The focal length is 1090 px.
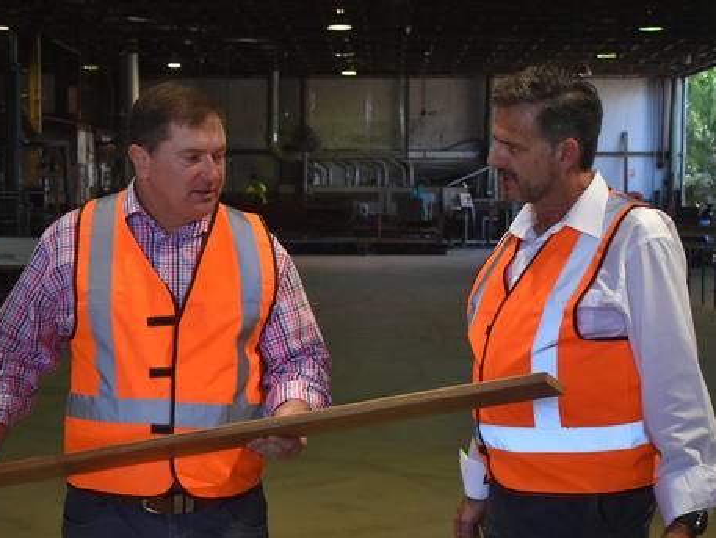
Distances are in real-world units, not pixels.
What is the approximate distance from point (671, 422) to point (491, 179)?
3313 cm

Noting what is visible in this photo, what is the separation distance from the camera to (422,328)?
13676 mm

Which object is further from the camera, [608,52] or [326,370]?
[608,52]

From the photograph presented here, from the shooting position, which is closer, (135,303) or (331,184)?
(135,303)

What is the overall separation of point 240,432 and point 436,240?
27004mm

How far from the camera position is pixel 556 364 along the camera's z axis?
2.42 m

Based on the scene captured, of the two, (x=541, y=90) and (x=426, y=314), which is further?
(x=426, y=314)

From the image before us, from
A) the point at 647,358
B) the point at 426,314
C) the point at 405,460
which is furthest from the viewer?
the point at 426,314

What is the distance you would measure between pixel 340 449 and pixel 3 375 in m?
5.02

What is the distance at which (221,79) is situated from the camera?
36555mm

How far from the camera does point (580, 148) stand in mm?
2551

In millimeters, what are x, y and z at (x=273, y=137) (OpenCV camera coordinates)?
(-2769, -4306, 35512)

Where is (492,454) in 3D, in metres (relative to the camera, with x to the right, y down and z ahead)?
(0.32, 0.44, 2.59)

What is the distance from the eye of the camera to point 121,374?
2.51 metres

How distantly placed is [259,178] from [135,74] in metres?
6.35

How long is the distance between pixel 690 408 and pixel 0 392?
1594 millimetres

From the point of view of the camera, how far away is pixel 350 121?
3649 centimetres

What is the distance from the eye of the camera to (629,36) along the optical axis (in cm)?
2931

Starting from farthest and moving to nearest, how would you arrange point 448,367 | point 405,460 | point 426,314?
point 426,314, point 448,367, point 405,460

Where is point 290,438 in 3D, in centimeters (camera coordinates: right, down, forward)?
(-14, 36, 230)

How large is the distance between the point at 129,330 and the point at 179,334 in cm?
12

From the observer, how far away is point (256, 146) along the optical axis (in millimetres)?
36407

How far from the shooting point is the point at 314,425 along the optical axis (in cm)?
216
